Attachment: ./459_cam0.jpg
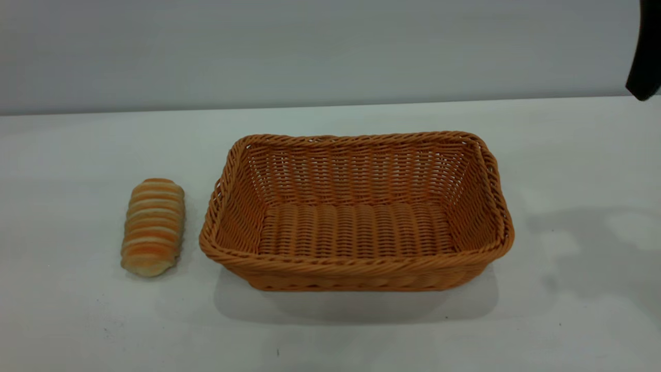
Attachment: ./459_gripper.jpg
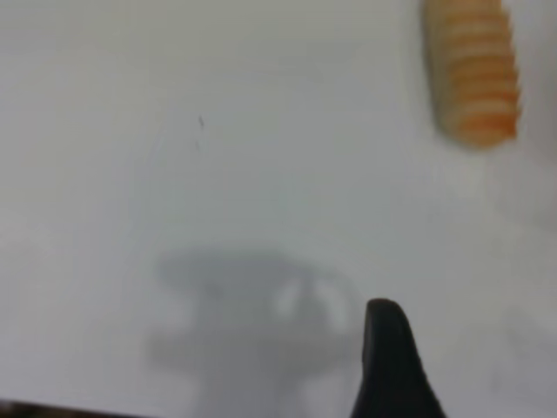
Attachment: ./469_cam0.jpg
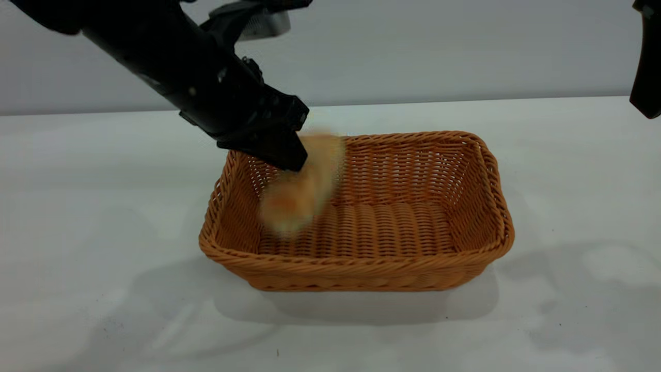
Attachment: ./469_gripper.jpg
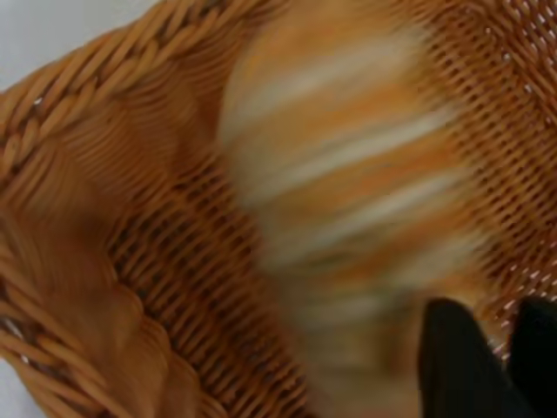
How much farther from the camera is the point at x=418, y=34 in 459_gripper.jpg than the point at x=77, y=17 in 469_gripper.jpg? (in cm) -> 19.7 cm
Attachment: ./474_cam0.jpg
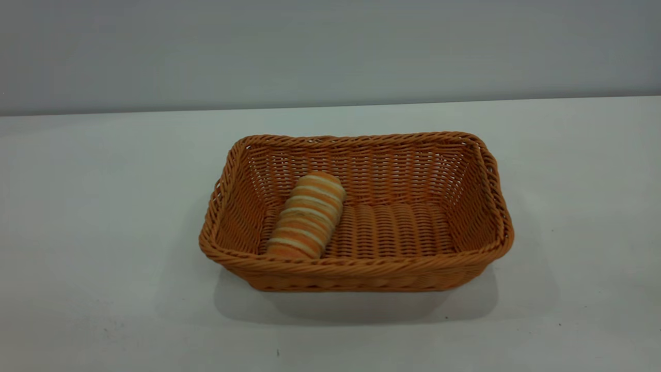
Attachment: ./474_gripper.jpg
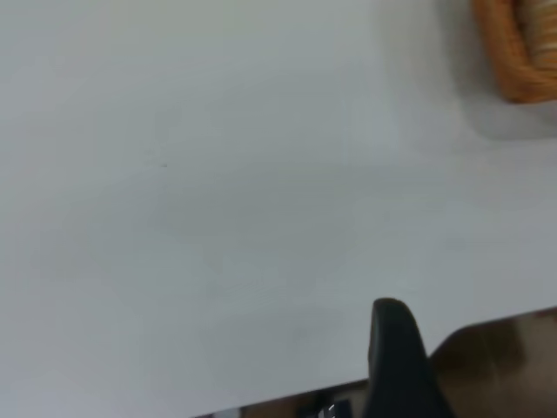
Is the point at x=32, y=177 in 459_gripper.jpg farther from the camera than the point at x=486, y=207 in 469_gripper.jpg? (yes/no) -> Yes
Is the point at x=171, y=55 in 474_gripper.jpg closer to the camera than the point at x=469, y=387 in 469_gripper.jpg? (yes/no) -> No
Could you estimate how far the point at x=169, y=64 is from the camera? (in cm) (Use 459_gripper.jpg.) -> 42.9 cm
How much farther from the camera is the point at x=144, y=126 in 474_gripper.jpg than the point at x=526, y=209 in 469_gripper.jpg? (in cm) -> 22.0 cm
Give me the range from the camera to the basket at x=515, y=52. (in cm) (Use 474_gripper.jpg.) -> 42.0 cm
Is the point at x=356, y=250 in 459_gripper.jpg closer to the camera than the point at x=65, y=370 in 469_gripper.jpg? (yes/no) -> No
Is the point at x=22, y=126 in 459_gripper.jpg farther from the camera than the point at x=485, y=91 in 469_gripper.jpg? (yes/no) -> Yes
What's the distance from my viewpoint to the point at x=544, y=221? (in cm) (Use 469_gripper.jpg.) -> 30.8 cm
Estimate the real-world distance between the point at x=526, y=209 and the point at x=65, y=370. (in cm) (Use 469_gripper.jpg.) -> 25.7 cm
